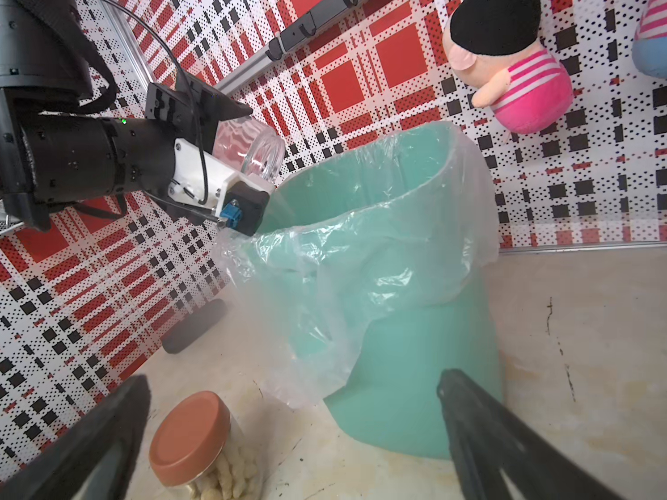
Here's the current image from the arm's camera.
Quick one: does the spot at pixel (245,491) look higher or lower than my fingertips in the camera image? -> lower
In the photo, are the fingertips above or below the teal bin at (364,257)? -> below
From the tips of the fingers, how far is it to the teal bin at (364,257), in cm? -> 12.6 cm
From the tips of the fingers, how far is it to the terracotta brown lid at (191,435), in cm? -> 26.9 cm
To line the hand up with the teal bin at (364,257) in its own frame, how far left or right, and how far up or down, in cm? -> 4.9 cm to the right and 2.1 cm down
